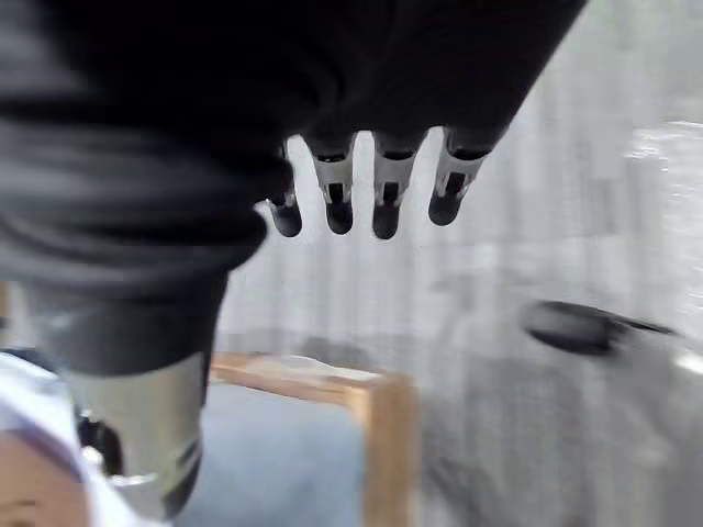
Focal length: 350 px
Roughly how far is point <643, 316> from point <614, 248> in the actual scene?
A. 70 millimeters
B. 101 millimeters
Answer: B
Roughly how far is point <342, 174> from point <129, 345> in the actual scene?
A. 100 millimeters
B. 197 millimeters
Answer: A
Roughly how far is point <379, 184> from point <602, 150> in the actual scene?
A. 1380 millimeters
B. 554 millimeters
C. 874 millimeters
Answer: B
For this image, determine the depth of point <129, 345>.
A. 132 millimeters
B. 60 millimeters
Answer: B
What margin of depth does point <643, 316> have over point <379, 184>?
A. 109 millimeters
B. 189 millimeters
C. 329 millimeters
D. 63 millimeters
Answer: C
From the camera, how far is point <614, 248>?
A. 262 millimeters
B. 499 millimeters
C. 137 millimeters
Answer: B
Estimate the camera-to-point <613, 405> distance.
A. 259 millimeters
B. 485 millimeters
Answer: B
